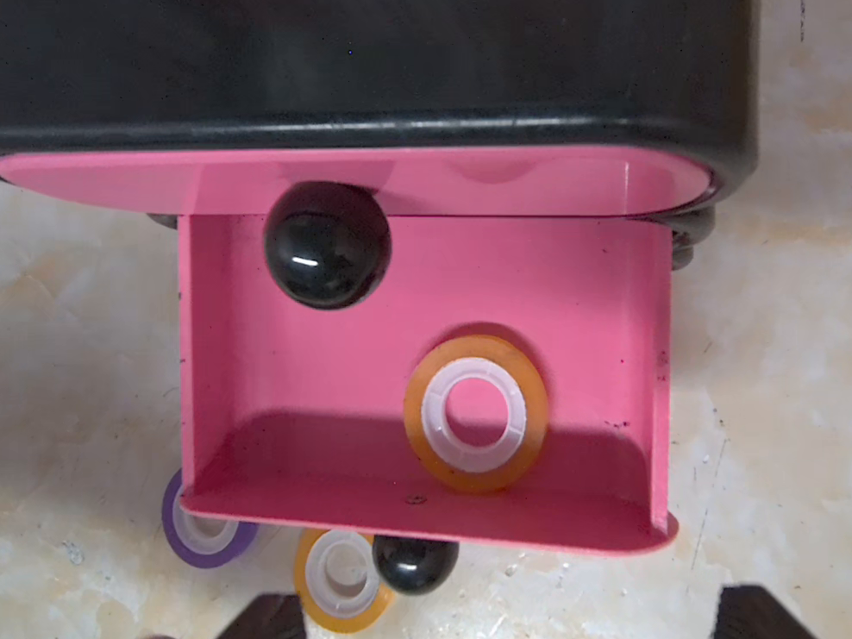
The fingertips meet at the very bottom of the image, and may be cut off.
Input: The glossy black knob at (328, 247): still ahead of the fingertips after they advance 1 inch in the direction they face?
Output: yep
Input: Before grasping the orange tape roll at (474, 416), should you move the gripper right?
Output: nope
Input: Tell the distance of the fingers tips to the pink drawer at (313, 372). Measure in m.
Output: 0.160
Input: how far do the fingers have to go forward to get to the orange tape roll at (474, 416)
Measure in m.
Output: 0.118
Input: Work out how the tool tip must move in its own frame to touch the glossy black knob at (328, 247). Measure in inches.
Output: 1.6 to the left, 1.5 up, 2.6 forward
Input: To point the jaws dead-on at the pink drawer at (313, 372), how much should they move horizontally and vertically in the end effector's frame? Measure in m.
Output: 0.077 to the left, 0.039 down
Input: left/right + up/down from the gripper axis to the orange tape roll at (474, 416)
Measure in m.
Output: 0.011 to the left, 0.046 down
